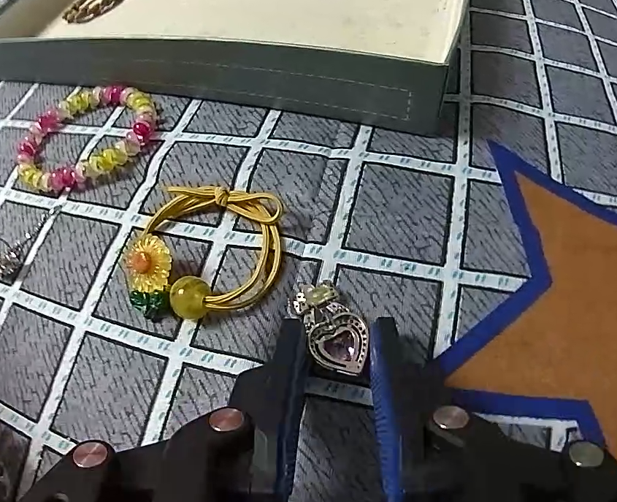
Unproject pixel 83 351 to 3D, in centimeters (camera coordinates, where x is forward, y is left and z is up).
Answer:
(13.6, 7.6, -3.5)

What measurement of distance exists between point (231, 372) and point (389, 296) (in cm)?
5.4

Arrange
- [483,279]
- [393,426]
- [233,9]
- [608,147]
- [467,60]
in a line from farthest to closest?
[233,9] → [467,60] → [608,147] → [483,279] → [393,426]

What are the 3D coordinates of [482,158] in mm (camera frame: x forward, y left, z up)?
(161, -66, 35)

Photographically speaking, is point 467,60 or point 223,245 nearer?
point 223,245

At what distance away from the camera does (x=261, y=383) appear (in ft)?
0.311

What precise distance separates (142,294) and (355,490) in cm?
8.7

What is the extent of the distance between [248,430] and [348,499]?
0.049 metres

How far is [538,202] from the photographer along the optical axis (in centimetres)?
15.0

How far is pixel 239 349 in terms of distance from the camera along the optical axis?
133 millimetres

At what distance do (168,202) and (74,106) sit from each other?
89 mm

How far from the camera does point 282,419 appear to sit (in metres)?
0.083

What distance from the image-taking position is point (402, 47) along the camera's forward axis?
0.650 ft

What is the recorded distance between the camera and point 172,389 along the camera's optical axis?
0.128 metres

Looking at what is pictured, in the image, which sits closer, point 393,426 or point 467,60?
point 393,426

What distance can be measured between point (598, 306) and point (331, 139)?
0.385 ft

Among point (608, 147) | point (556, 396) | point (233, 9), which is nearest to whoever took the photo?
point (556, 396)

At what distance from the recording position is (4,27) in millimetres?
227

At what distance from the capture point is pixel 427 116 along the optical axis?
0.525 feet

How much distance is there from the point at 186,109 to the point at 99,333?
107mm

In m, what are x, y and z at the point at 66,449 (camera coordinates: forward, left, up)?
(0.120, 0.078, -0.064)

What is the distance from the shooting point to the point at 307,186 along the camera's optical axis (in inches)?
6.31
